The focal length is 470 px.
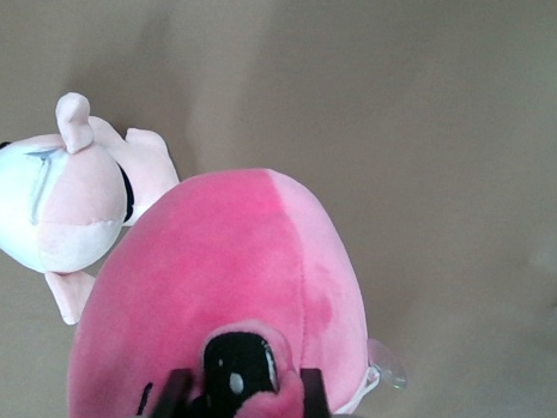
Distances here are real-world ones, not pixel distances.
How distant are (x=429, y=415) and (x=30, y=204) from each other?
1.880 feet

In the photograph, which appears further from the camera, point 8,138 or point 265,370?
point 8,138

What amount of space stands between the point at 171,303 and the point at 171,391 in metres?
0.031

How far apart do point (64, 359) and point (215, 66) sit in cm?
37.4

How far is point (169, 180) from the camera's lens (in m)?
0.435

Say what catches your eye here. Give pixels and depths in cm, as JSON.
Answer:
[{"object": "toy", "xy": [224, 282], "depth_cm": 16.0}]

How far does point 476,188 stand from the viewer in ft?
1.741

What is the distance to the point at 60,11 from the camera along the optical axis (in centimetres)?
42.3

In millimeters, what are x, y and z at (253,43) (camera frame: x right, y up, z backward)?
(-24, 160, -453)

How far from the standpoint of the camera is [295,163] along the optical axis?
49.5 cm

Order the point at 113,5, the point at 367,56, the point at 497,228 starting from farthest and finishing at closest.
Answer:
the point at 497,228
the point at 367,56
the point at 113,5

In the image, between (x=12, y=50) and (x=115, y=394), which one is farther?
(x=12, y=50)

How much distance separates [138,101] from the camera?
456mm

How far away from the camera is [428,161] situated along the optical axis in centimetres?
51.4

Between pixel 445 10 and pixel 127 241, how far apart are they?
1.364 ft

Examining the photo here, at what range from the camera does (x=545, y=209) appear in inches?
21.68

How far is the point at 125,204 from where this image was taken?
374 mm

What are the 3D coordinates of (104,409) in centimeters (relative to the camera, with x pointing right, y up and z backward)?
(-5.9, -6.8, -15.4)
